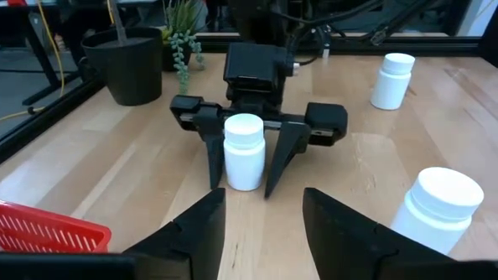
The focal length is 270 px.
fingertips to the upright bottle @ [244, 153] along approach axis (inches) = 5
